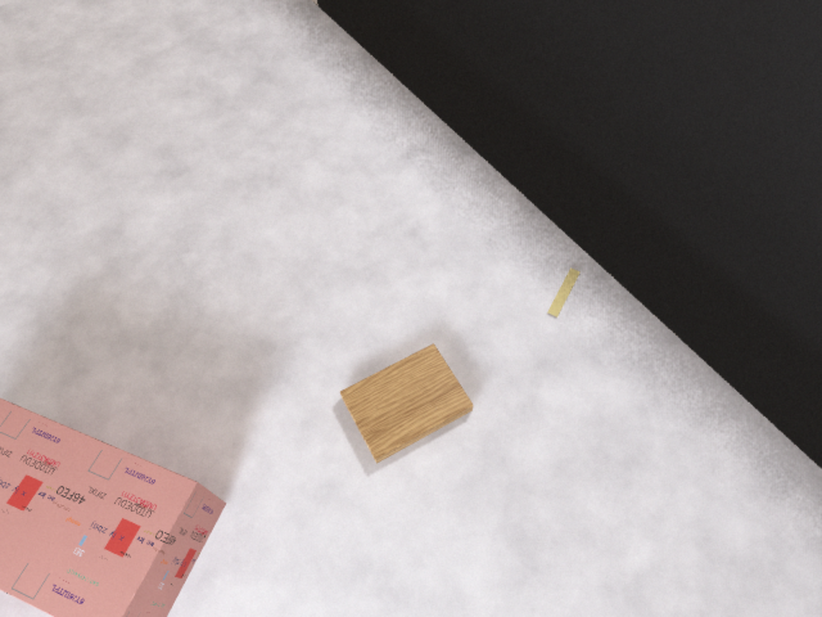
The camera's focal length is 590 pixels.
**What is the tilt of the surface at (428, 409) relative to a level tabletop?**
0 degrees

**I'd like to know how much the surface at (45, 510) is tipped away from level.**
0 degrees

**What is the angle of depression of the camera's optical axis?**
60 degrees

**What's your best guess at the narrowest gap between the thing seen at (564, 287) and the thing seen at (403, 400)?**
15 cm

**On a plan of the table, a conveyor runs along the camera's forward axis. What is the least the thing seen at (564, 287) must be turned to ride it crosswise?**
60 degrees

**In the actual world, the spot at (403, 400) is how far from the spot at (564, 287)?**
26 cm

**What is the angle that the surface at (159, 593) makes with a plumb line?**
0 degrees

